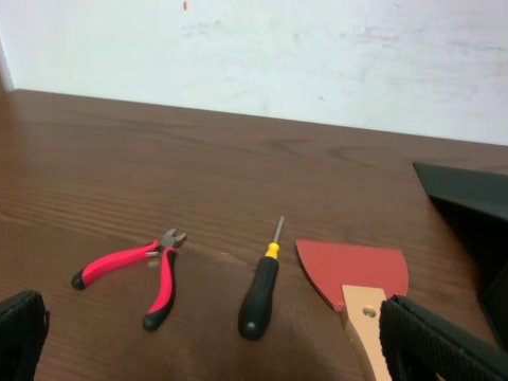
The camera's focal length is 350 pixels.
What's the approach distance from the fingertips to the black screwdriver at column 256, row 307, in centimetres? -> It's 12.6 centimetres.
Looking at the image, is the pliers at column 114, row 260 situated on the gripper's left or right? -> I'd say left.
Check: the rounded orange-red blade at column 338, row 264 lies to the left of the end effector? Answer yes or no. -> No
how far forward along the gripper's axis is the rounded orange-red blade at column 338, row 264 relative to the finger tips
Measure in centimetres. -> Something like 17.6 centimetres.
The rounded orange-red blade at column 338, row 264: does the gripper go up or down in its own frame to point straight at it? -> Move the gripper down.
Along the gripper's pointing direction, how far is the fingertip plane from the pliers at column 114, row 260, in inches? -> Approximately 6.9 inches.
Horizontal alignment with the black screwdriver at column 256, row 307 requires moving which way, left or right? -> Hmm, right.
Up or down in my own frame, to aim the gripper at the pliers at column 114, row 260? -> Go down.
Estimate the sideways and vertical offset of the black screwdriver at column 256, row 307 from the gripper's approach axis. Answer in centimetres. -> Move 3.2 centimetres right and 12.3 centimetres down.
